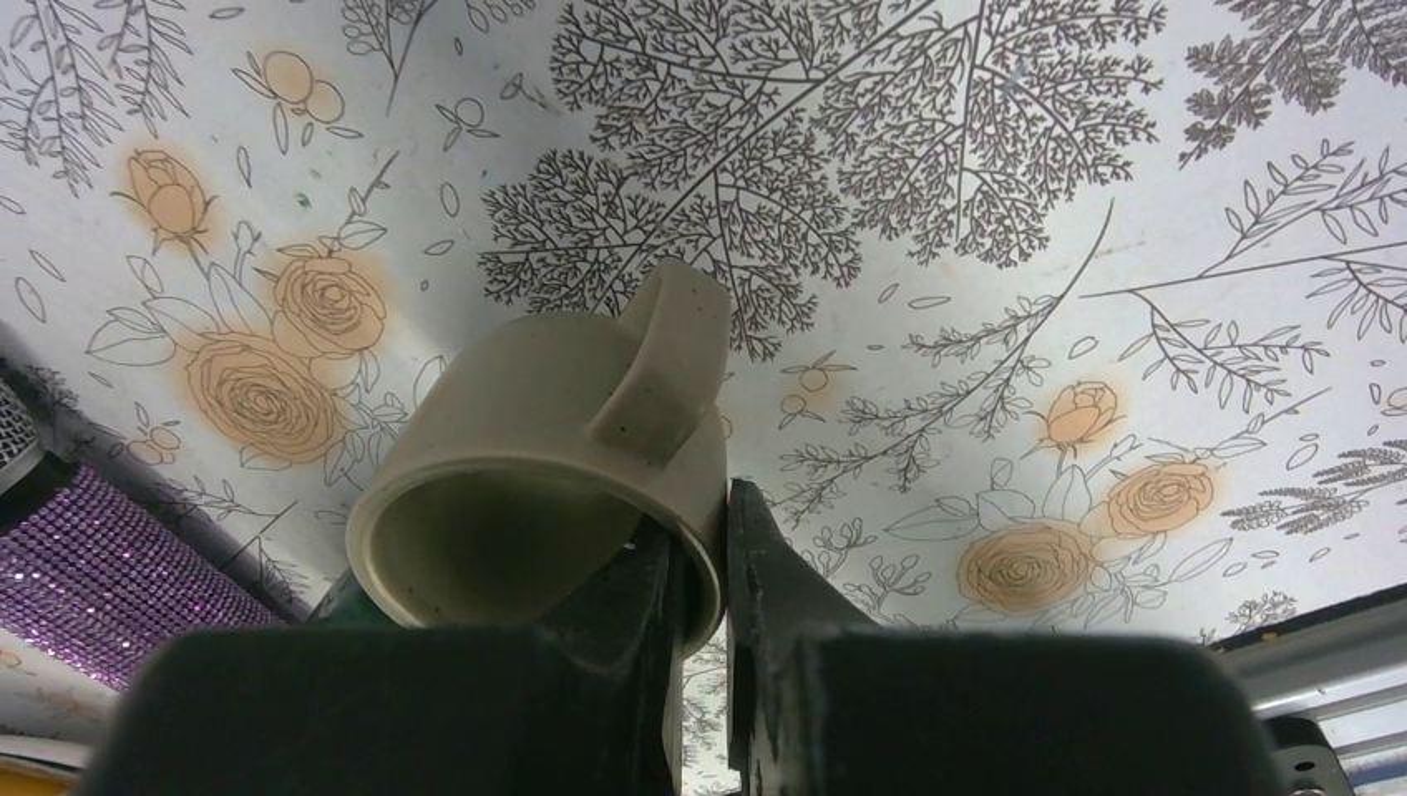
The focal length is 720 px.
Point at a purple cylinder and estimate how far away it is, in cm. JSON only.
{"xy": [110, 587], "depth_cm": 19.1}
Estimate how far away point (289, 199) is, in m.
0.16
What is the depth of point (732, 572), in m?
0.10
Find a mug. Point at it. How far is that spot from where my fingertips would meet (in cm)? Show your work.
Where the fingertips would meet: pixel (706, 494), depth: about 14.9 cm
Mug: pixel (559, 443), depth: about 10.7 cm
Ahead = object depth - fingertip depth = 10.7 - 14.9 = -4.2 cm
Right of the fingertips: about -2.2 cm
Down from the fingertips: about -1.3 cm
Straight-line distance = sqrt(ahead^2 + right^2 + down^2) = sqrt((-4.2)^2 + (-2.2)^2 + (-1.3)^2) = 4.9 cm
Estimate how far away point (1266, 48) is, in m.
0.13
